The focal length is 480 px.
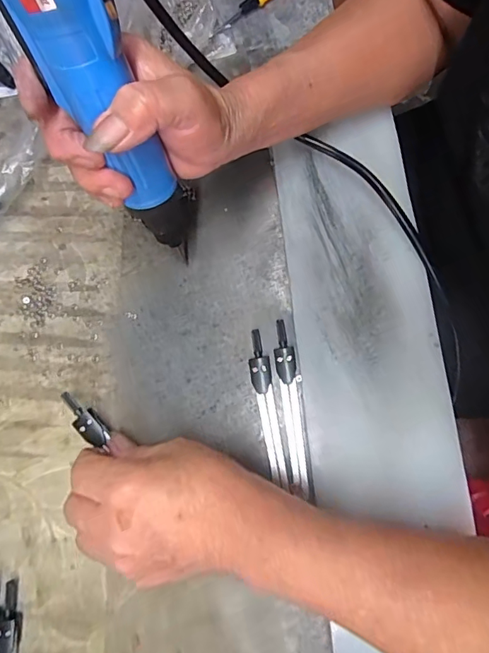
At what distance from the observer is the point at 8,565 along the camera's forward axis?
347mm

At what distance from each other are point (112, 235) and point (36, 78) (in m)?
0.159

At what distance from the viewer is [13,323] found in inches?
14.09

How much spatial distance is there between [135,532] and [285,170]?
0.240m

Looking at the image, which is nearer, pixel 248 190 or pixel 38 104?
pixel 38 104

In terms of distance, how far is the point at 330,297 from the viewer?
12.79 inches

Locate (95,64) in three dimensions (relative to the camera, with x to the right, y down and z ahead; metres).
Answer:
(-0.063, -0.112, 0.188)

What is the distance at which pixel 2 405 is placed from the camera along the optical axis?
35.6 centimetres

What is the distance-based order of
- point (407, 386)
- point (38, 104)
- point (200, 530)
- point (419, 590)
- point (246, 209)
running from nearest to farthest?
point (38, 104) → point (419, 590) → point (200, 530) → point (407, 386) → point (246, 209)

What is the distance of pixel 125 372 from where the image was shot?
0.348 meters

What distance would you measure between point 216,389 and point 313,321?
3.14 inches

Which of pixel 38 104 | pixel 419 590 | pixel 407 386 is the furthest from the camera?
pixel 407 386

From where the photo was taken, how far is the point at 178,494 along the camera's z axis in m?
0.270

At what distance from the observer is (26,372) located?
1.166ft

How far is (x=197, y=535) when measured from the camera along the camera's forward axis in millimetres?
269

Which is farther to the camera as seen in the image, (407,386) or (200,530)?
(407,386)

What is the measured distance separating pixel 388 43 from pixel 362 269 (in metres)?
0.148

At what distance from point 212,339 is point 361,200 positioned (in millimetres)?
144

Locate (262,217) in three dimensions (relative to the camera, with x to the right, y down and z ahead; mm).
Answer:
(14, -83, 342)

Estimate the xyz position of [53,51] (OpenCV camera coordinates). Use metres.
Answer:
(-0.078, -0.112, 0.181)

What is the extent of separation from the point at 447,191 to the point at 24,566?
1.248ft

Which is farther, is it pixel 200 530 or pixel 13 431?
pixel 13 431

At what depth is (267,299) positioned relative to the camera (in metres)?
0.337
